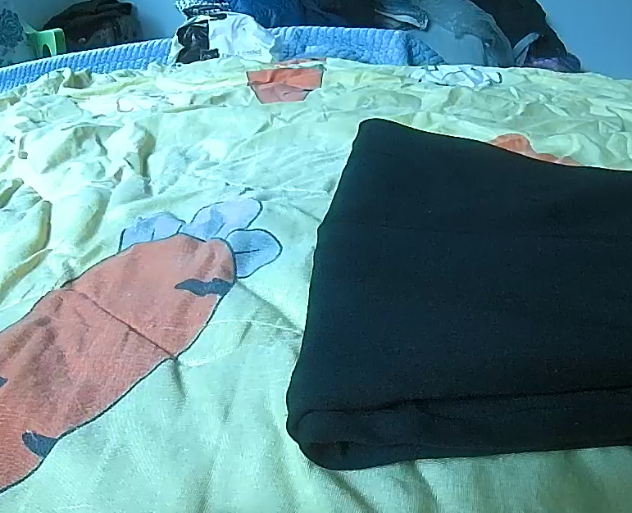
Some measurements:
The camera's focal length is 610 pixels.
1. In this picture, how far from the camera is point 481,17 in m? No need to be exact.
1.95 m
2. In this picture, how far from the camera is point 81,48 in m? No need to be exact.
2.39 m
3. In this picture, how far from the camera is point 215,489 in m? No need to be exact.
0.16 m
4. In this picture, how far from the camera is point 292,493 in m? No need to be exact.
0.15 m
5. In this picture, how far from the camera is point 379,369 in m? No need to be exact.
0.16 m
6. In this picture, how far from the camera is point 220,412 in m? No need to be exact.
0.19 m
